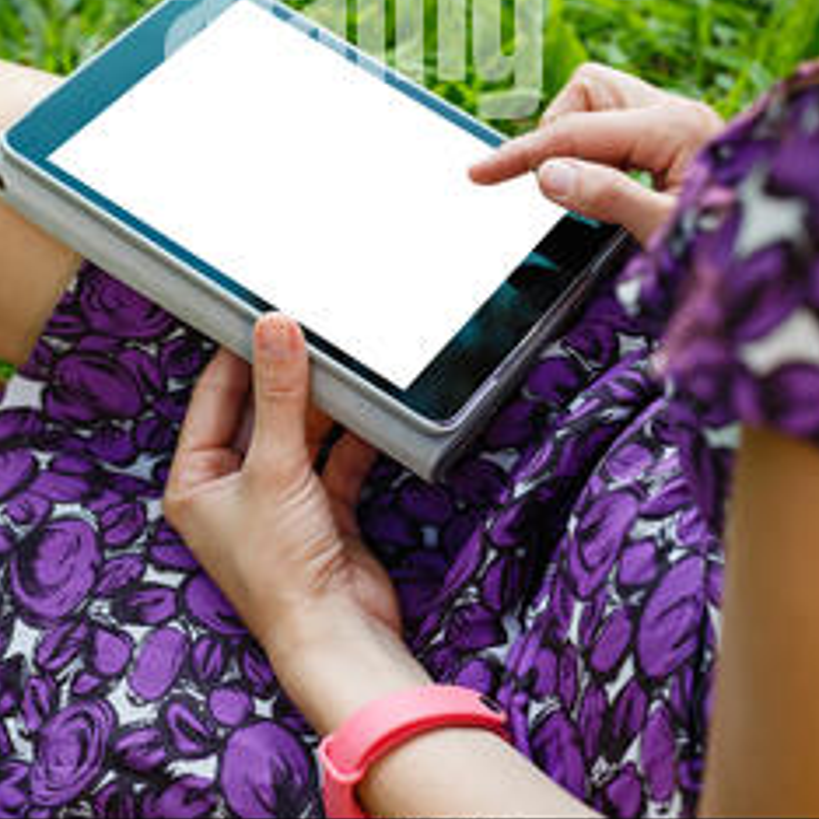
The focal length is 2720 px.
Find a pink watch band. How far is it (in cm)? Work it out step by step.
Position in the image: (393, 733)
Edges: (323, 775), (474, 691)
Size in pixels = sqrt((474 - 323)^2 + (775 - 691)^2) = 173 px
True size: about 5.5 cm
Depth = focal length * true size / size in pixels = 2720 * 5.5 / 173 = 86.5 cm
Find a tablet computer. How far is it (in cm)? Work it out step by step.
Position in the image: (302, 208)
Edges: (64, 82), (540, 341)
Size in pixels = sqrt((540 - 64)^2 + (341 - 82)^2) = 542 px
True size: about 19.4 cm
Depth = focal length * true size / size in pixels = 2720 * 19.4 / 542 = 97.4 cm
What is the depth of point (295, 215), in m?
0.980
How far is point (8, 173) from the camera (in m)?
0.965
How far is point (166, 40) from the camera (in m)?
1.015
